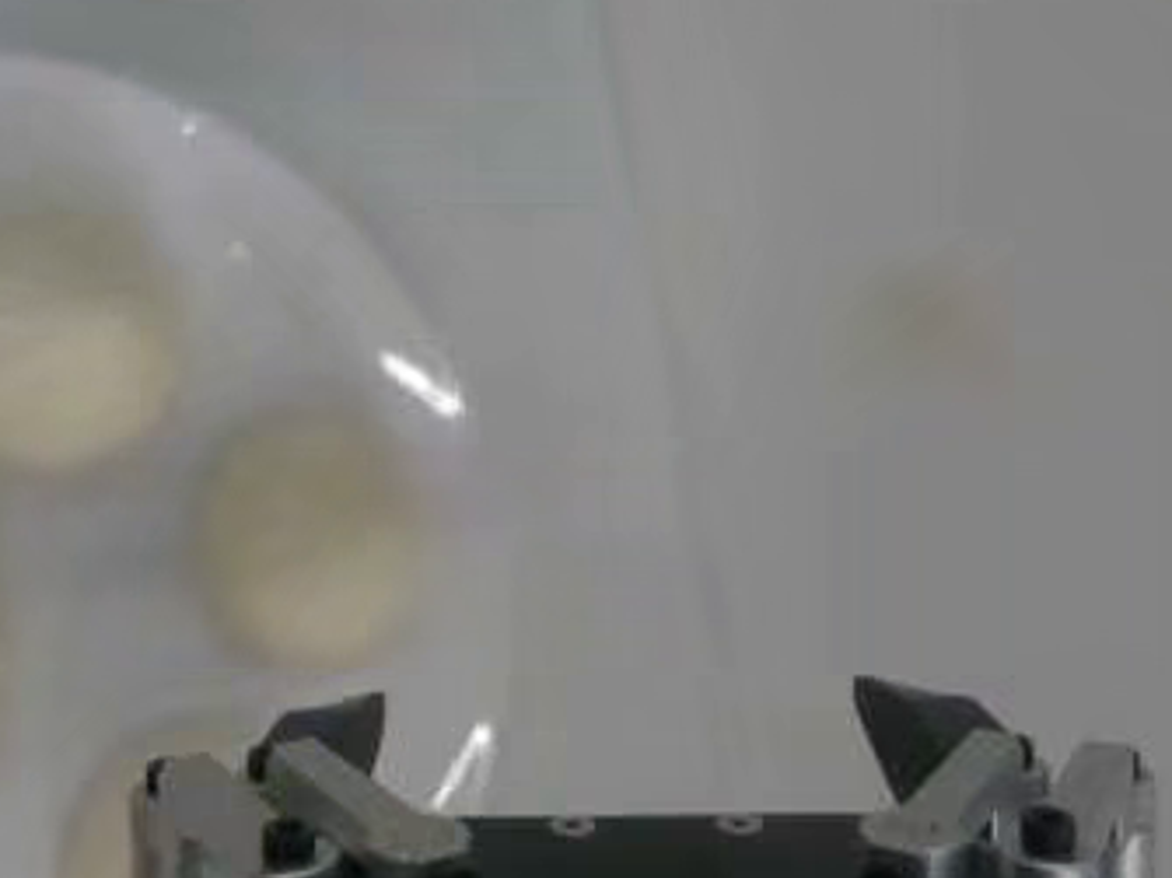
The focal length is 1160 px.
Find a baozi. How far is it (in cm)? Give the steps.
Location: (309, 536)
Opposite edges: (314, 418), (314, 666)
Size in the image = 666 - 418 = 248 px
Actual size: about 8.8 cm
Distance = focal length * actual size / size in the image = 1160 * 8.8 / 248 = 41.2 cm
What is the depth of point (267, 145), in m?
0.43
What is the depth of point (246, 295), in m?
0.40
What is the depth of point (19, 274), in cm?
34.4
